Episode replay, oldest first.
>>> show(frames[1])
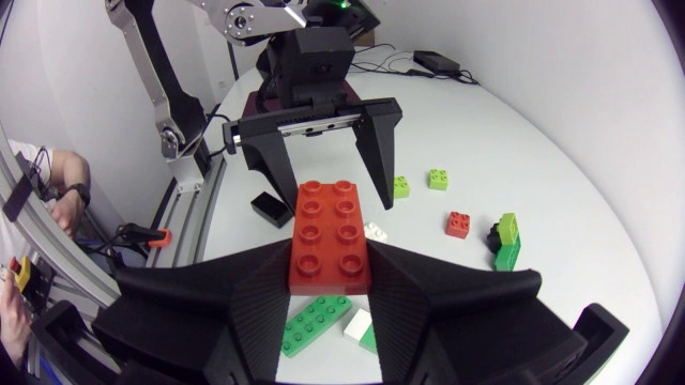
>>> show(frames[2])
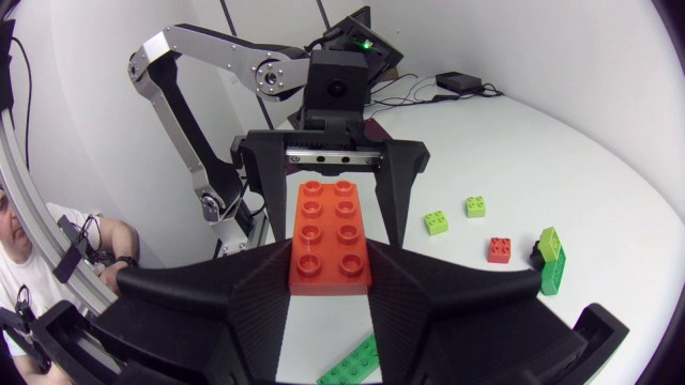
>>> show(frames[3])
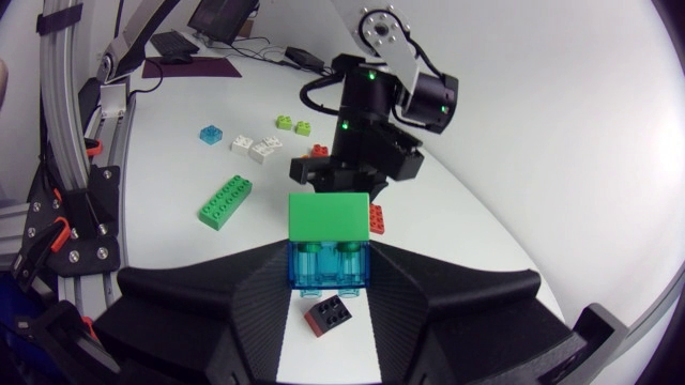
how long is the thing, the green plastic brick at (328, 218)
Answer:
31 millimetres.
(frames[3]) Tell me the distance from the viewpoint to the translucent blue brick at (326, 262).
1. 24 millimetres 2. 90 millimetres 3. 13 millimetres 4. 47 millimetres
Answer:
2
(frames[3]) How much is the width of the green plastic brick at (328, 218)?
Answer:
19 millimetres.
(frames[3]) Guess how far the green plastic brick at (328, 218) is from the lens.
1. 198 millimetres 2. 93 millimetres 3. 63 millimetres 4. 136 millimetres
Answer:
2
